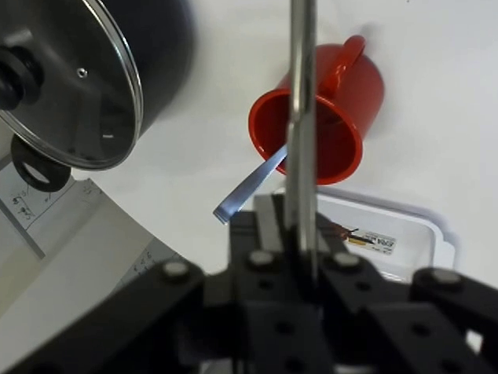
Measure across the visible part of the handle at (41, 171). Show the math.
Actual size: about 7.4 cm
Edges: (10, 152), (64, 186)
Size in pixels = sqrt((64 - 10)^2 + (186 - 152)^2) = 64 px
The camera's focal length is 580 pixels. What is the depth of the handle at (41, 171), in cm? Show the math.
Distance = focal length * actual size / size in pixels = 580 * 7.4 / 64 = 67.1 cm
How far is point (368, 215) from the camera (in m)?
0.532
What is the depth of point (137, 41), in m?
0.455
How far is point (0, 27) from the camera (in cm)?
52.0
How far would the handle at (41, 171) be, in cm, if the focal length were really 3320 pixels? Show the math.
Distance = focal length * actual size / size in pixels = 3320 * 7.4 / 64 = 383.9 cm
